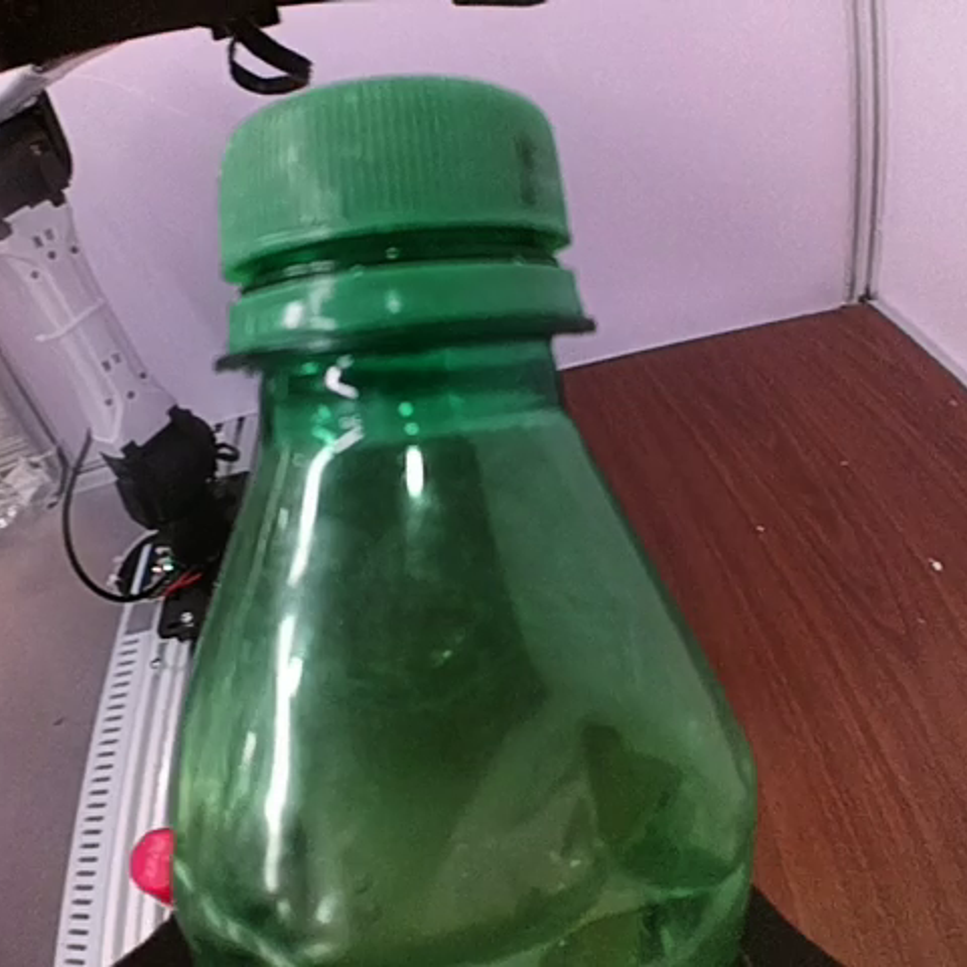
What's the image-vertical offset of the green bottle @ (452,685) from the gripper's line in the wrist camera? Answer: 0.050 meters up.
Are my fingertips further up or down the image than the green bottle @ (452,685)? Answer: Down.
